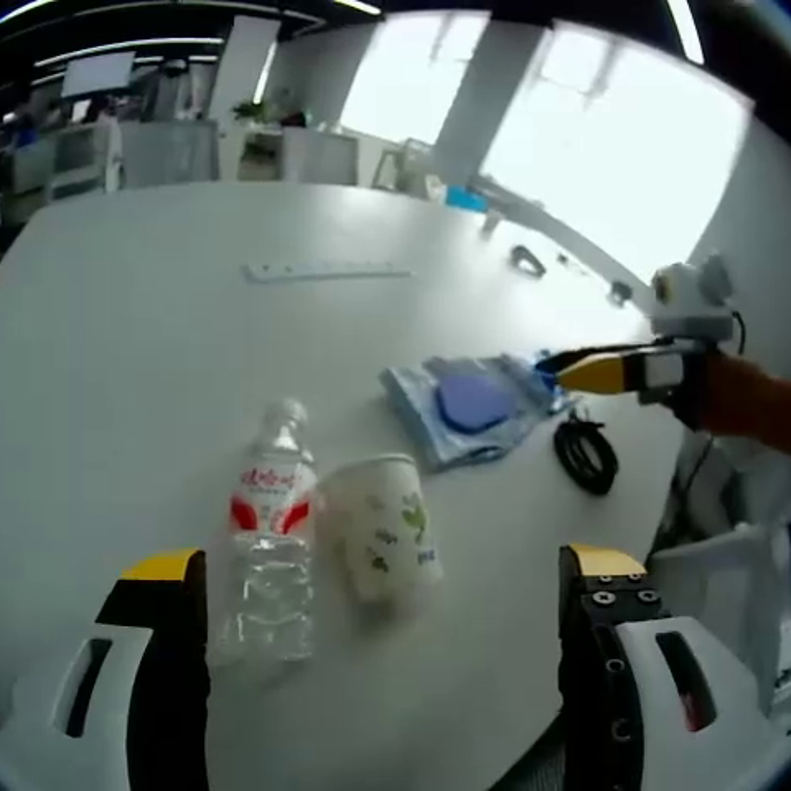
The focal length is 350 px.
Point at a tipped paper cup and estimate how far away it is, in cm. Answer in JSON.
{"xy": [376, 528], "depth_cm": 19.1}
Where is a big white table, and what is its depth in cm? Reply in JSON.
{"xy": [76, 412], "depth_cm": 22.5}
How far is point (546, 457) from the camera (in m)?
0.366
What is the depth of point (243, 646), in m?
0.164
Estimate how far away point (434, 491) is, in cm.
29.1
